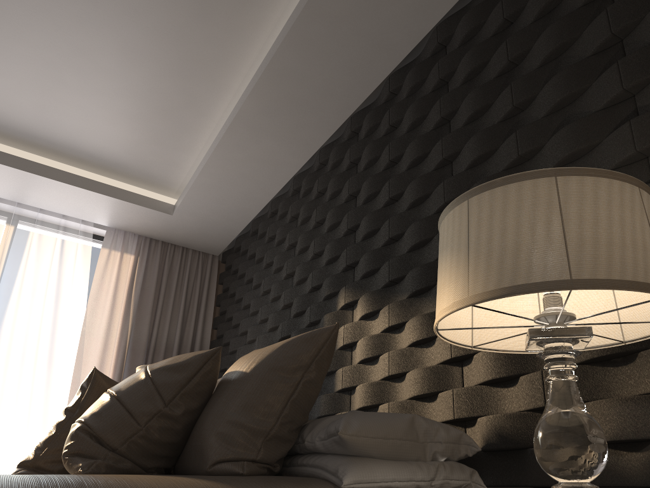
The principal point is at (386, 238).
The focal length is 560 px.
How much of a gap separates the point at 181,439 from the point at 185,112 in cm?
222

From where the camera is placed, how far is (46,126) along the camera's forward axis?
11.7ft

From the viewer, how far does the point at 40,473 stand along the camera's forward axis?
200 cm

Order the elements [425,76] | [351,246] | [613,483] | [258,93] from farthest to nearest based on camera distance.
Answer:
[258,93] > [351,246] > [425,76] > [613,483]

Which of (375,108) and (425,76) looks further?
(375,108)

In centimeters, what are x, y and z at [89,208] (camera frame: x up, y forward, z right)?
(22, 422, -225)

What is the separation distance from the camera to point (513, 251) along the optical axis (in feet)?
3.03

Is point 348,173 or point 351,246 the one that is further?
point 348,173

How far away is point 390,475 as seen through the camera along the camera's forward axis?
1.49m

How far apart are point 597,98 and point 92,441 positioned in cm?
179

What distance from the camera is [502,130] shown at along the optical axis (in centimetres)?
198

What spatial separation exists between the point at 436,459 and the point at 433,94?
1.52 metres

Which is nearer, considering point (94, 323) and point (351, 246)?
point (351, 246)

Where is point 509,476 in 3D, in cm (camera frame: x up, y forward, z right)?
(-69, 163, 36)

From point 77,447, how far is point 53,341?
284 centimetres

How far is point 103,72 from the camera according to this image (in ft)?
10.1

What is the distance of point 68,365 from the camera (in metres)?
4.07

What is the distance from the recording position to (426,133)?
7.91 feet

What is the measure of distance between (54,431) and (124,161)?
2.36 metres

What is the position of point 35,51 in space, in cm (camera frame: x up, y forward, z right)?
(98, 294, -184)

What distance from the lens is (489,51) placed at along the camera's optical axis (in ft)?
7.03

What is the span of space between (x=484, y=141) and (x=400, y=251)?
2.13ft

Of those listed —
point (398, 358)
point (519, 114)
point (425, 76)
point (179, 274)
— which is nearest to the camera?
point (519, 114)
